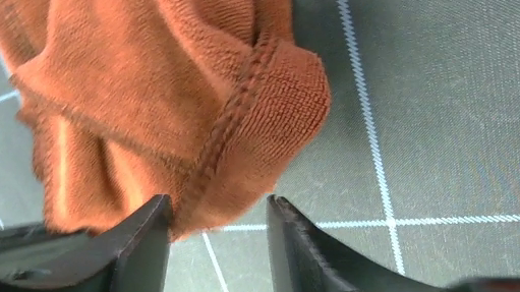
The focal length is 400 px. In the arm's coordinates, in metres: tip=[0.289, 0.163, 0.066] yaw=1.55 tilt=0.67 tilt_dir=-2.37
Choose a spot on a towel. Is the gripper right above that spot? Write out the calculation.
Towel: at (140, 28)
Where the gripper would land: (217, 208)
Offset right in the picture ~ -0.035 m
Offset up in the picture ~ 0.061 m
Picture right, in the arm's axes = (cos(yaw), sin(yaw)) = (cos(1.55), sin(1.55)) = (0.021, 1.000)
Picture up, in the arm's axes = (-sin(yaw), cos(yaw)) = (-1.000, 0.021)
Move = offset right * picture right + offset up * picture up = -0.035 * (0.021, 1.000) + 0.061 * (-1.000, 0.021) = (-0.062, -0.034) m
Target = tip + move = (0.289, 0.163) + (-0.062, -0.034) = (0.227, 0.129) m
Distance to move = sqrt((-0.062)**2 + (-0.034)**2) = 0.071 m
Lined up (within 0.02 m)? 0.071 >= 0.02, so no
